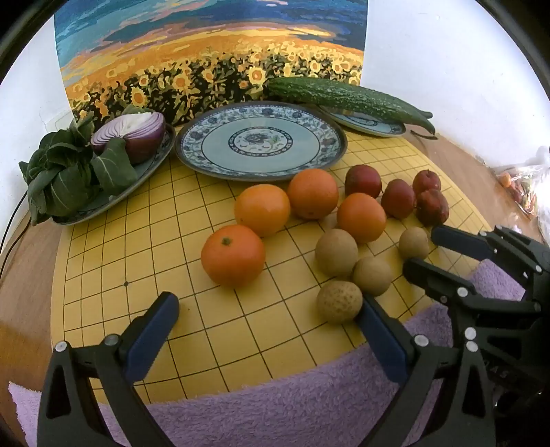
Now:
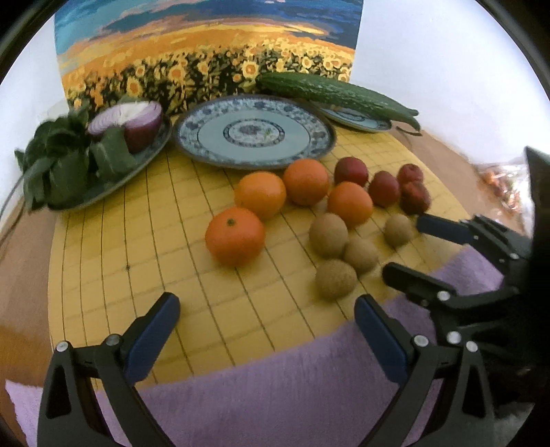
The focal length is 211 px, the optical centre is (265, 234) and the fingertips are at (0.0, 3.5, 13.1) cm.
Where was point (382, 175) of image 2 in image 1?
[396, 184]
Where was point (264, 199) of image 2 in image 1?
[264, 215]
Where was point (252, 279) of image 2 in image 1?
[252, 300]
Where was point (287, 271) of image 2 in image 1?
[289, 292]
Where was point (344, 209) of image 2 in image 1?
[355, 224]
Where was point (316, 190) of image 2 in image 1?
[323, 203]
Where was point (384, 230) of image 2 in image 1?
[398, 245]
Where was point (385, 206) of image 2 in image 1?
[400, 218]
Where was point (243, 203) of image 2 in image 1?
[242, 219]
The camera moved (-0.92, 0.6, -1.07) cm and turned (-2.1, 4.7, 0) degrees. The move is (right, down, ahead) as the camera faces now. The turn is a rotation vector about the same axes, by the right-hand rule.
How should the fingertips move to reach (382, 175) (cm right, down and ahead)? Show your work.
In image 1: (396, 184)
Lens distortion: too large to triangulate
Estimated depth ≈ 15.4 cm
Right of the camera ≈ 9.9 cm
Down from the camera ≈ -5.0 cm
Offset = (right, down, depth) - fingertips = (9.9, -5.0, 15.4) - (0.0, 3.5, 13.1) = (9.9, -8.5, 2.3) cm
Between the fingers? no
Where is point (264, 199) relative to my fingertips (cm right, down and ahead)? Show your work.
In image 1: (264, 215)
Lens distortion: small
Corrected for the turn = (264, 215) rotated by (2.1, -4.7, 0) degrees = (247, 207)
Shift in x = 247 - 264 = -17 px
Pixels from centre = 247 - 265 = -18 px
Depth = (focal length * move right - pixels from centre * move ahead) / shift = (211 * (-0.92) - (-18) * (-1.07)) / (-17) = (-194.12 - 19.26) / (-17) = -213.38 / (-17) = 12.6 cm
Right of the camera = (x - centre x) * depth / focal length = (264 - 265) * 12.6 / 211 = -0.1 cm
Down from the camera = (y - centre y) * depth / focal length = (199 - 234) * 12.6 / 211 = -2.1 cm
Offset = (right, down, depth) - fingertips = (-0.1, -2.1, 12.6) - (0.0, 3.5, 13.1) = (-0.1, -5.6, -0.5) cm
Between the fingers? no
